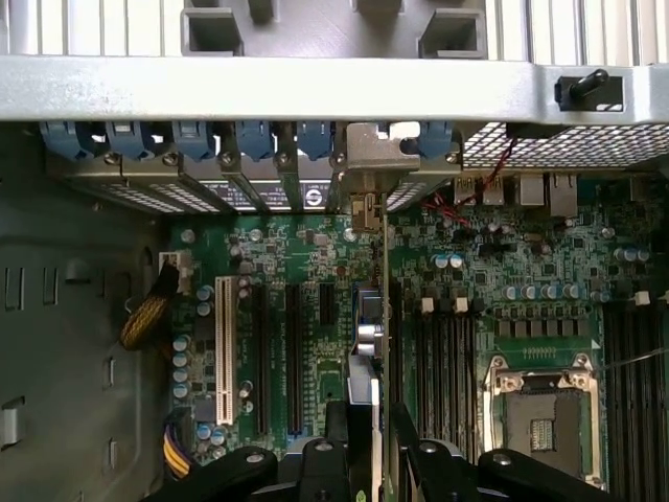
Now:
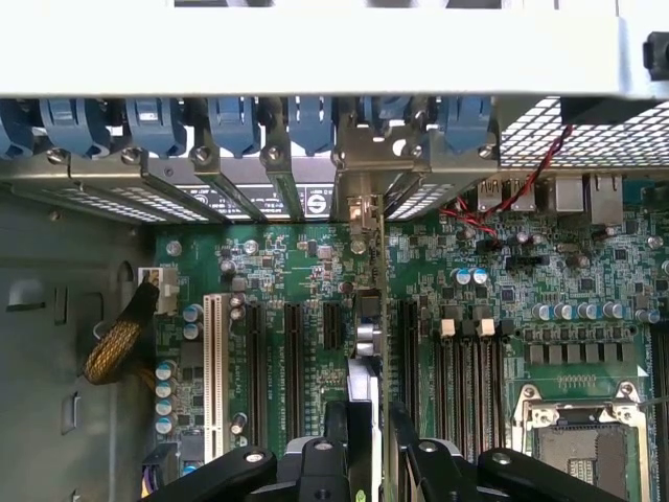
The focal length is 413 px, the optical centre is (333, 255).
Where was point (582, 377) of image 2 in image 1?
[544, 349]
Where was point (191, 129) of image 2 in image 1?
[218, 138]
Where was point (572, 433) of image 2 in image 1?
[534, 397]
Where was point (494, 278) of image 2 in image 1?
[469, 263]
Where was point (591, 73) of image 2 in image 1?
[516, 106]
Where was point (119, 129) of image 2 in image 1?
[161, 137]
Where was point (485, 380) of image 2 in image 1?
[460, 351]
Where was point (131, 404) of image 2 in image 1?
[152, 371]
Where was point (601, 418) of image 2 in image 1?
[559, 384]
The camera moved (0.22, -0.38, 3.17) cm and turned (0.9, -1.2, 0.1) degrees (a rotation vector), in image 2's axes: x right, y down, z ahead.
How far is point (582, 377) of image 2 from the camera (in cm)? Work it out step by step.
Same point in image 1: (544, 349)
Lens distortion: small
Corrected for the turn = (544, 349) rotated by (-0.9, 1.2, -0.1) degrees = (556, 357)
Disparity in x = 556 − 582 = -26 px
Pixels from centre = 556 − 333 = 223 px
Depth = (focal length × move right − pixels from centre × move ahead) ÷ disparity = (413 × 0.22 − 223 × 3.17) ÷ (-26) = (90.86 − 706.91) ÷ (-26) = -616.05 ÷ (-26) = 23.7 cm
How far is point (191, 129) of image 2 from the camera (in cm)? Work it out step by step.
Same point in image 1: (218, 138)
Lens distortion: small
Corrected for the turn = (218, 138) rotated by (-0.9, 1.2, -0.1) degrees = (228, 146)
Disparity in x = 228 − 191 = 37 px
Pixels from centre = 228 − 333 = -105 px
Depth = (focal length × move right − pixels from centre × move ahead) ÷ disparity = (413 × 0.22 − (-105) × 3.17) ÷ 37 = (90.86 − (-332.85)) ÷ 37 = 423.71 ÷ 37 = 11.5 cm
